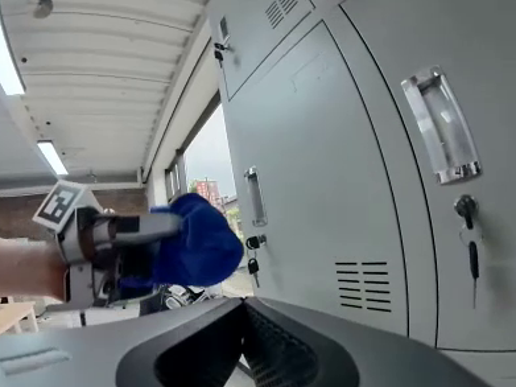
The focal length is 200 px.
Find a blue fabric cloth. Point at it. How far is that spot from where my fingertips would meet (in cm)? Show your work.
Where the fingertips would meet: at (231, 295), depth ≈ 10.7 cm
Blue fabric cloth: at (205, 254), depth ≈ 20.4 cm
Forward = object depth - fingertip depth = 20.4 - 10.7 = 9.7 cm
Right of the fingertips ≈ -3.4 cm
Down from the fingertips ≈ 0.2 cm
Distance = sqrt(forward^2 + right^2 + down^2) = sqrt(9.7^2 + (-3.4)^2 + 0.2^2) = 10.3 cm
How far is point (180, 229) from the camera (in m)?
0.214
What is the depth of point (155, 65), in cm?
176.9
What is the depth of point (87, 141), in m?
2.757
